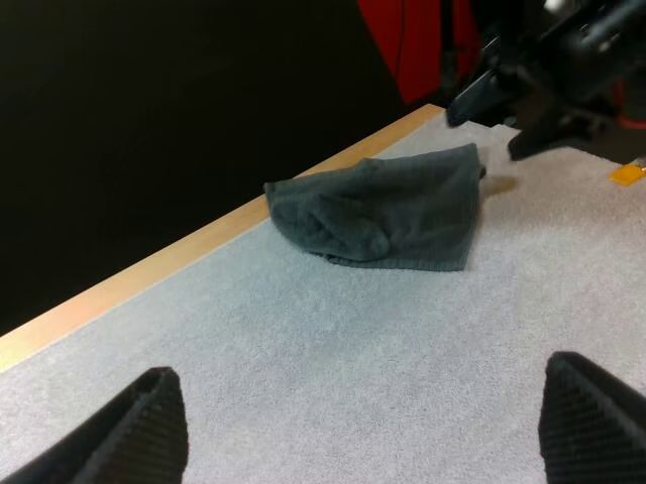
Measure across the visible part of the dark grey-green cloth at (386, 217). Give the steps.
Real size ≈ 22.3 cm
Endpoints: (280, 232), (476, 205)
Apparent size = √((476 − 280)² + (232 − 205)²) = 198 px
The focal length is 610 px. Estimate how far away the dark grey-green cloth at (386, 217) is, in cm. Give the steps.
Distance from the camera = focal length × real size ÷ apparent size = 610 × 22.3 ÷ 198 = 68.7 cm
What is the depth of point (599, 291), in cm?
56.3
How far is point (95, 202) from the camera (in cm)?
100.5
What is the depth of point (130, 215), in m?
1.049
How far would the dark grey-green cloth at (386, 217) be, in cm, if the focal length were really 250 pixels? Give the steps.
Distance from the camera = focal length × real size ÷ apparent size = 250 × 22.3 ÷ 198 = 28.2 cm
